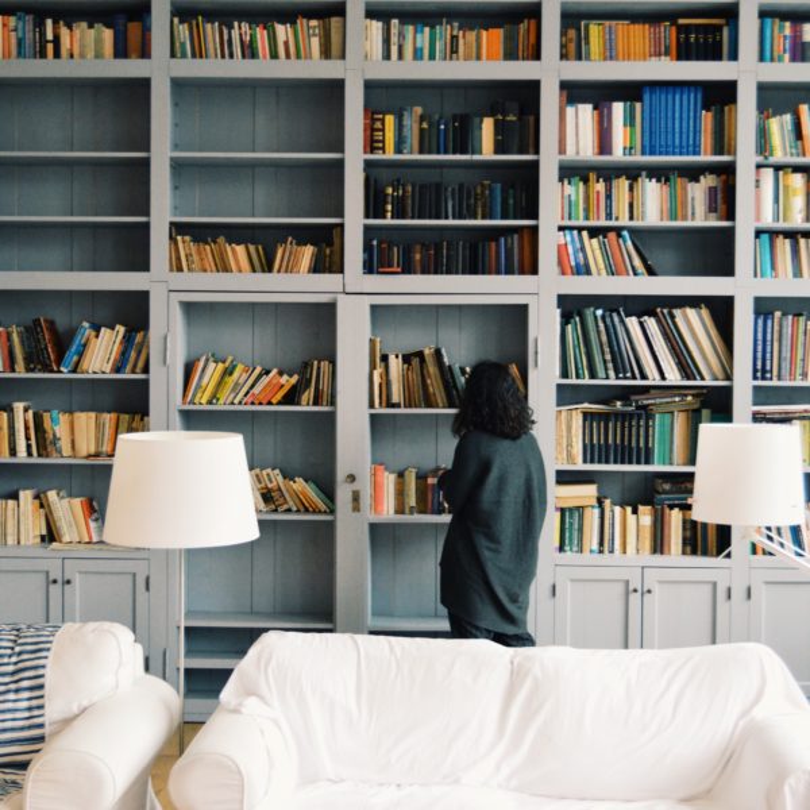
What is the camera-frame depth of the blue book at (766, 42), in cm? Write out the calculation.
Edge pixels: (766, 17), (766, 62)
Actual size across the view ~ 19.8 cm
Apparent size = 62 - 17 = 45 px
Focal length ~ 950 px
Distance from the camera = focal length * actual size / apparent size = 950 * 19.8 / 45 = 418.0 cm
